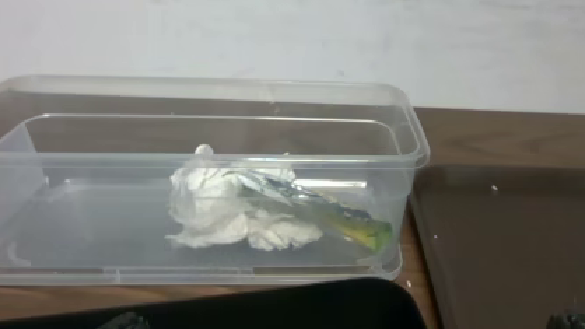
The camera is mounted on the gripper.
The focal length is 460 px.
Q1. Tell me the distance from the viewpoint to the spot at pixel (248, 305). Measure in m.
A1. 0.268 m.

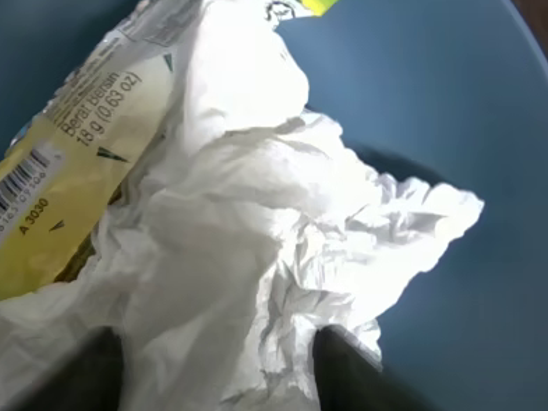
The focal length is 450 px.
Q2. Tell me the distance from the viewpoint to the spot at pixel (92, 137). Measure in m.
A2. 0.097 m.

